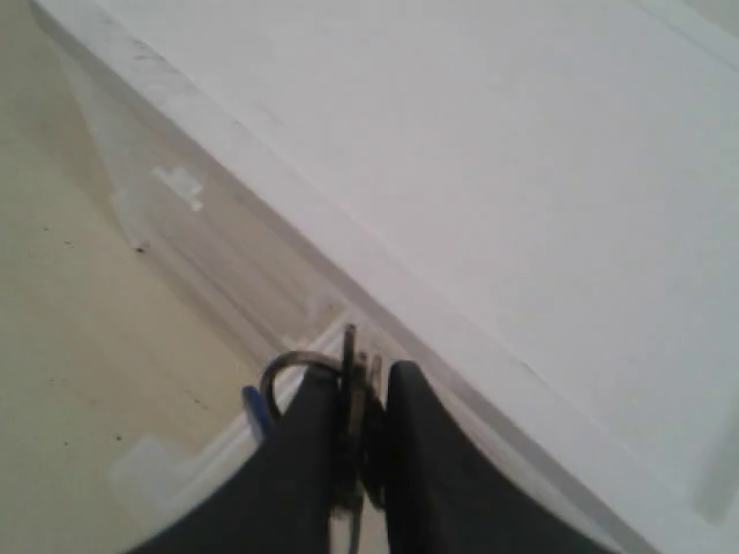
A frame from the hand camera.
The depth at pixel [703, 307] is 227 mm.
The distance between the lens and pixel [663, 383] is 209 mm.
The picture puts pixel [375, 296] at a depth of 203 mm.
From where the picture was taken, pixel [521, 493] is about 71 mm away.
